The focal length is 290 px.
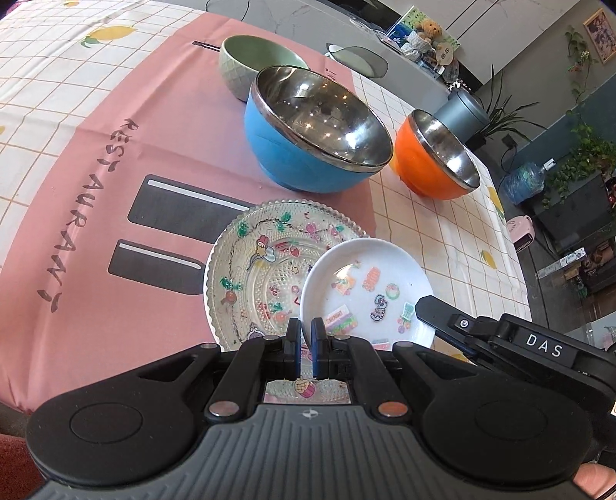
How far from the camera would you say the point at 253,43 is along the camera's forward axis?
0.252 metres

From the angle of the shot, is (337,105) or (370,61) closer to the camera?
(337,105)

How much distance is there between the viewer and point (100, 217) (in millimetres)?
155

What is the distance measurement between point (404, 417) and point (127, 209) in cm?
19.7

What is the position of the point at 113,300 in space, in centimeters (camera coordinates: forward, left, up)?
(14.2, 11.7, -2.6)

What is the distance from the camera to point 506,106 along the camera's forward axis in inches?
56.86

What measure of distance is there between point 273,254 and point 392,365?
0.423 feet

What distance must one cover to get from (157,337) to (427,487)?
0.157 meters

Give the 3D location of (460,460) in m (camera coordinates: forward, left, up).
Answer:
(0.038, -0.029, -0.038)

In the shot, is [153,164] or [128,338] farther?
[153,164]

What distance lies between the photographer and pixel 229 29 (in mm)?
337

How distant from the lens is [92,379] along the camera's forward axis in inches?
4.57

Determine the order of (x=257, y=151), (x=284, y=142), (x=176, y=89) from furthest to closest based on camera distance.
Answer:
(x=176, y=89) → (x=257, y=151) → (x=284, y=142)

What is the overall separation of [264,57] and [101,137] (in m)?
0.201

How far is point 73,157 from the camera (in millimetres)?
156

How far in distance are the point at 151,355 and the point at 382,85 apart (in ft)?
5.403

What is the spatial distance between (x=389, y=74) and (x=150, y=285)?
1598 millimetres

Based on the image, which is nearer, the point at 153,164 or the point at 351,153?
the point at 153,164

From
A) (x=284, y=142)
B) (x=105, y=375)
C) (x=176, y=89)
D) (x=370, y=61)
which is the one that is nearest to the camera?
(x=105, y=375)

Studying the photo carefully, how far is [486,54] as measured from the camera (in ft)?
3.933

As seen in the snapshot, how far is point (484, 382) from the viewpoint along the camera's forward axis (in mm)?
62

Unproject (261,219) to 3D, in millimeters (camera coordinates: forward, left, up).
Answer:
(201, 33, 27)

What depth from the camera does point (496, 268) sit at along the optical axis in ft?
1.303
